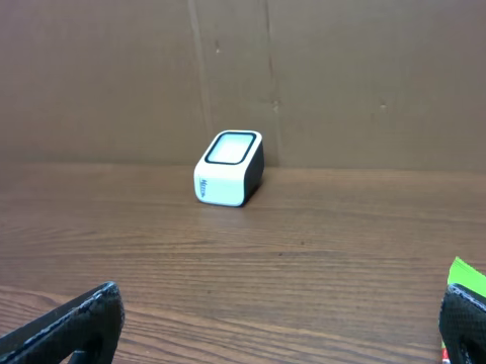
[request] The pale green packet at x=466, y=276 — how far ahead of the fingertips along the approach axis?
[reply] approx. 14.0 cm
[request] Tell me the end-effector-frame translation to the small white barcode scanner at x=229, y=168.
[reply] 8.1 cm to the left, 12.5 cm down, 40.2 cm forward
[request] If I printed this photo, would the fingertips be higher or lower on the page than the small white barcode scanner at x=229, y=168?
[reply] lower
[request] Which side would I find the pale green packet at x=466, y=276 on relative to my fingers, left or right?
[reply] right
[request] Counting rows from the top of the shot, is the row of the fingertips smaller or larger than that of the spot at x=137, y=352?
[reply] smaller
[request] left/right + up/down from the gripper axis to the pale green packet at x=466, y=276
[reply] 15.3 cm to the right, 11.2 cm down
